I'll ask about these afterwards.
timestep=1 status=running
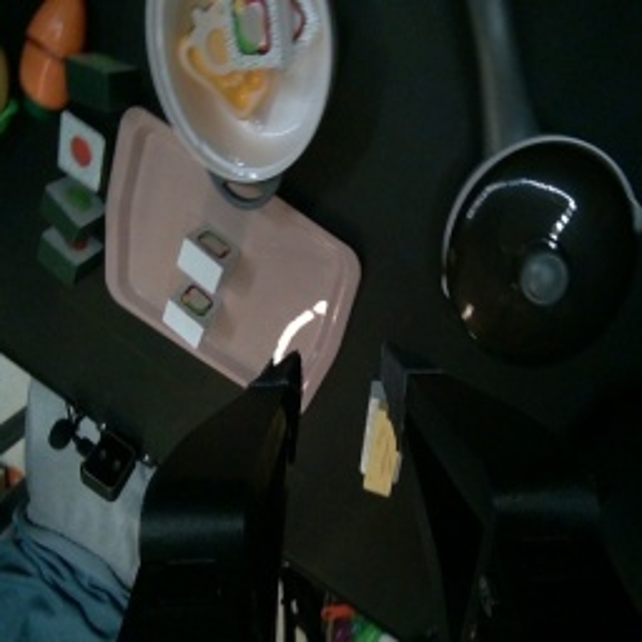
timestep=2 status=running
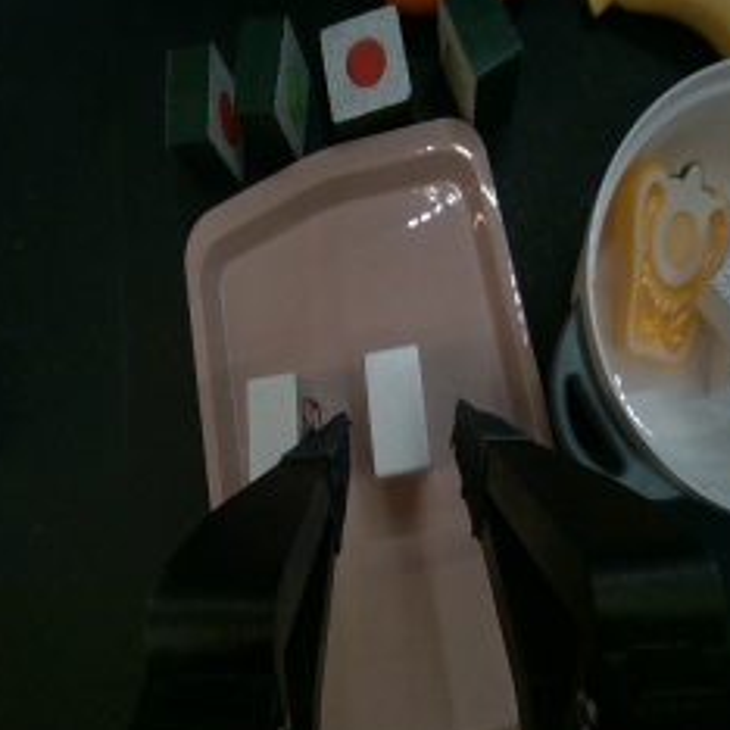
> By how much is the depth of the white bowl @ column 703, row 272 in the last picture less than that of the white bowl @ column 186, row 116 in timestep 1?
82 mm
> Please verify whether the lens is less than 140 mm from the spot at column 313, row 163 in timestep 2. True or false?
false
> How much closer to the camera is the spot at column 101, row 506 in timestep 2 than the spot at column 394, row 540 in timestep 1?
159 mm
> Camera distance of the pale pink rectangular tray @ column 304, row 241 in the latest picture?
213 mm
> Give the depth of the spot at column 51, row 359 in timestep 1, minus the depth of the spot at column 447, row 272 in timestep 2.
220 mm
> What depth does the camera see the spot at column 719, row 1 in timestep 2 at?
172 mm
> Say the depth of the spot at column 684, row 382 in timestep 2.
168 mm
